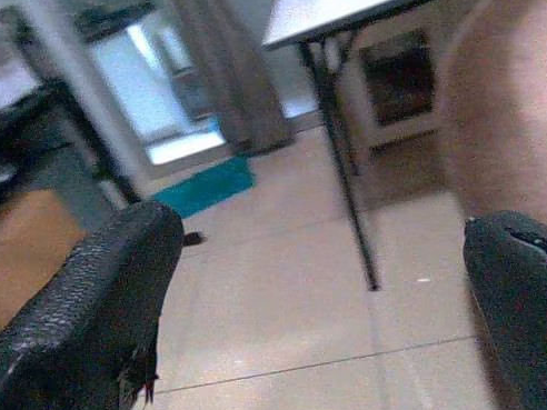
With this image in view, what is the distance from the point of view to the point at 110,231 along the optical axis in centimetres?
8.0

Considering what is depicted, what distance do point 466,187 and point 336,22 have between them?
1.410 ft

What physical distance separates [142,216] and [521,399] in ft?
0.253

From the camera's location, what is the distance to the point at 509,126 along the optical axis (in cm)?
47.9

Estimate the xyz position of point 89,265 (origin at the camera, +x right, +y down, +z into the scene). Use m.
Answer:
(-0.028, 0.009, 0.071)

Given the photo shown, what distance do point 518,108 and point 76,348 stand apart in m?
0.531

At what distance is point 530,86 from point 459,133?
9.7 centimetres

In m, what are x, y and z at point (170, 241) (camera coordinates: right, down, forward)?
(-0.021, 0.008, 0.095)

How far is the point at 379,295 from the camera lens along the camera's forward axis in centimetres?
114.3

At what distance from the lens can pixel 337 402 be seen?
961 mm

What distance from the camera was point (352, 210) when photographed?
1009mm

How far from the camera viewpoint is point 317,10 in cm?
88.1

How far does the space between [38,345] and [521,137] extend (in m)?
0.515

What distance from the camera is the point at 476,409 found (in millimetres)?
852

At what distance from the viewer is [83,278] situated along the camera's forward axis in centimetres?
6.8

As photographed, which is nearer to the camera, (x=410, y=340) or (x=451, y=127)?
(x=451, y=127)

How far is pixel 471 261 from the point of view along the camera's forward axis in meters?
0.100

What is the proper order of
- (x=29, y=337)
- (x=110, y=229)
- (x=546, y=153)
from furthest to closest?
(x=546, y=153) → (x=110, y=229) → (x=29, y=337)

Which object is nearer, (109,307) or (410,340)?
(109,307)

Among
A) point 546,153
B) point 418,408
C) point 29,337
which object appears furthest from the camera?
point 418,408

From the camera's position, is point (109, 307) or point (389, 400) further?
point (389, 400)

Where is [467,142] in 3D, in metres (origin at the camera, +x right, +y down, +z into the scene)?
(0.215, -0.069, 0.496)
